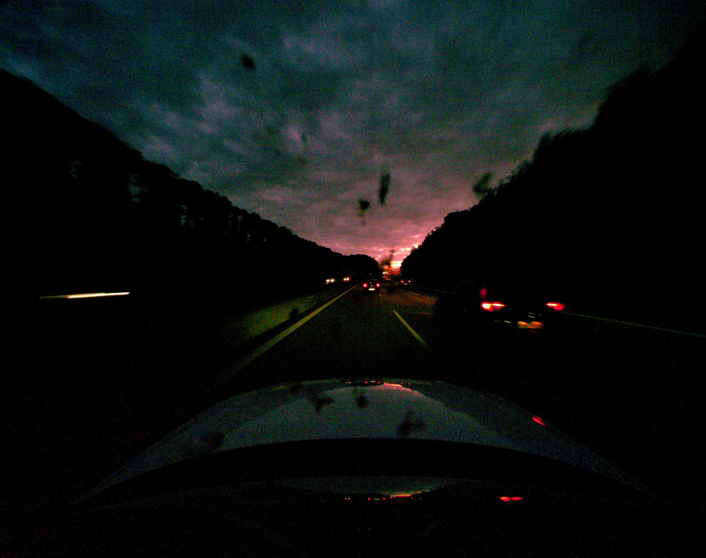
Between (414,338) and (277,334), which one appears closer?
(414,338)

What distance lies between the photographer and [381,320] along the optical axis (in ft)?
31.6

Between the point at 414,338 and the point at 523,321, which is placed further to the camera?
the point at 414,338

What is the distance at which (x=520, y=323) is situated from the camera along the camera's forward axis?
14.1 ft

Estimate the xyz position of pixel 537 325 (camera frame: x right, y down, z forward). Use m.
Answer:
(2.82, 0.75, 4.15)

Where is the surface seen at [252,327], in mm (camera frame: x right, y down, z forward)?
(-2795, 1295, 6982)

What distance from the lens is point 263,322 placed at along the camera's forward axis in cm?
775

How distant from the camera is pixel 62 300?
64.9 ft

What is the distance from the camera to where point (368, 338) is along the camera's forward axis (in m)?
6.60

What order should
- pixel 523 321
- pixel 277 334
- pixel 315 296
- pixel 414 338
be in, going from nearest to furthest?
pixel 523 321, pixel 414 338, pixel 277 334, pixel 315 296

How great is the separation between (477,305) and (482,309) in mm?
314

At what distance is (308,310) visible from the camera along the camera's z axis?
40.8 ft

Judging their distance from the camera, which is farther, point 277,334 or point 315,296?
point 315,296

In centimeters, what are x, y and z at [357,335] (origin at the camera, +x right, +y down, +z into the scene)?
(-1, 153, 702)

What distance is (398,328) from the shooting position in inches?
312

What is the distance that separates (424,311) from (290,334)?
7.00m

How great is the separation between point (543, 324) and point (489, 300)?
132 cm

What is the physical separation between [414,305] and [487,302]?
9053mm

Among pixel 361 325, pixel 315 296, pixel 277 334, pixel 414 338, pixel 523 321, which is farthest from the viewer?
pixel 315 296

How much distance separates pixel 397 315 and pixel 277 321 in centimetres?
469

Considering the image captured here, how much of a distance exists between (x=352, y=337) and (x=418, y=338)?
5.41 ft

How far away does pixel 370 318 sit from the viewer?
32.9 ft

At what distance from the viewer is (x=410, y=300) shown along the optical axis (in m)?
18.0
